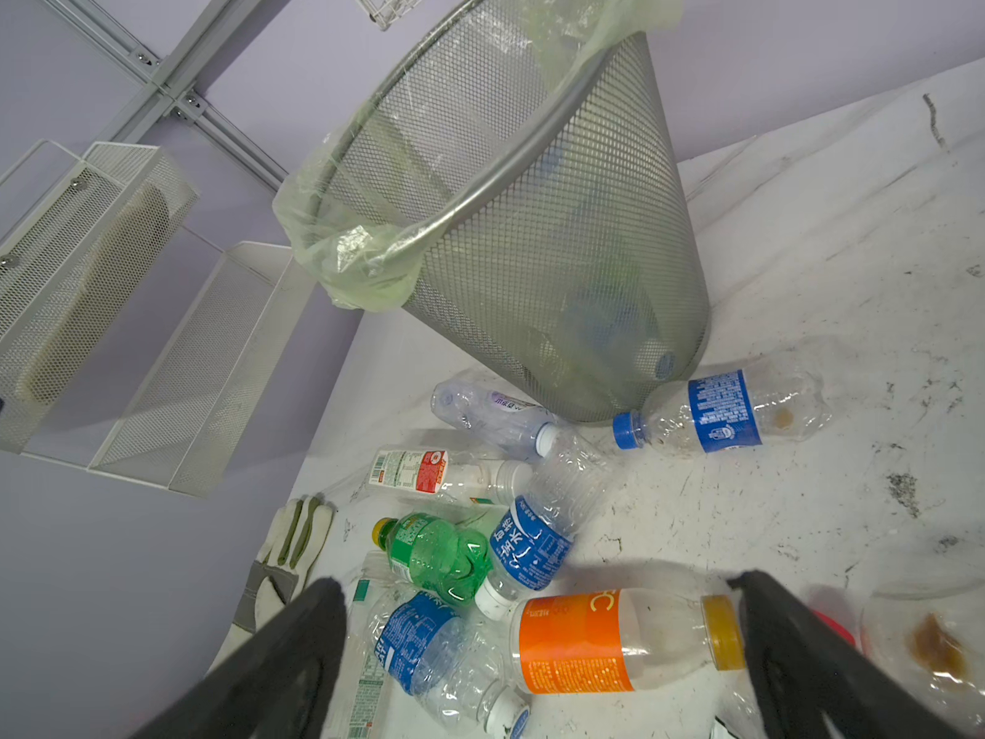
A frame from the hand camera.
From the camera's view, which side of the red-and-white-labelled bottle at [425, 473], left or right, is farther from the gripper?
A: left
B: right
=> A
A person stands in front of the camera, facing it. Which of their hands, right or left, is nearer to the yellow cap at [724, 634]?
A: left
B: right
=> A
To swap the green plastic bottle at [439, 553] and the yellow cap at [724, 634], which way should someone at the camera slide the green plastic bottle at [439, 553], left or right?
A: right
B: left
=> A
